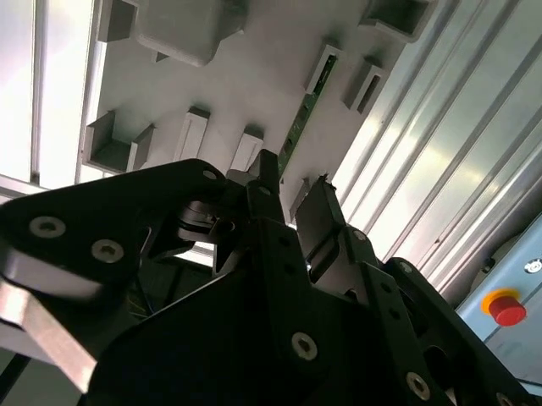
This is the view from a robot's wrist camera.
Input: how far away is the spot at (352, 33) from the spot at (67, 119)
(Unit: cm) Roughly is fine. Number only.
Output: 24
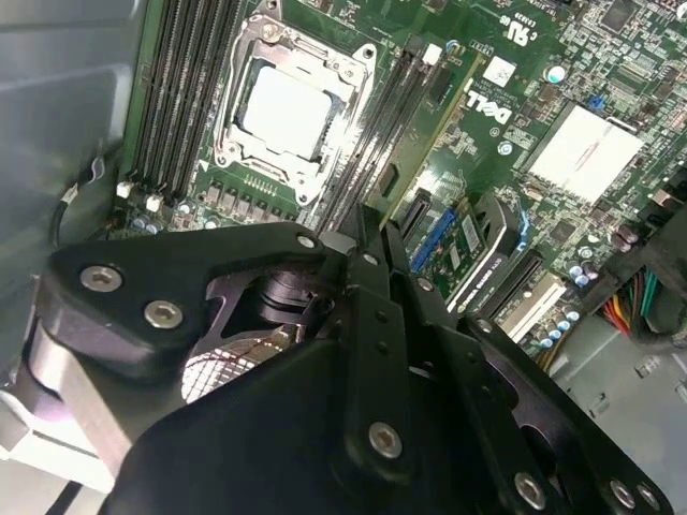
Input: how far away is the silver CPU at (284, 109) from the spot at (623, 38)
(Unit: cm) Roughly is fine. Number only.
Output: 18
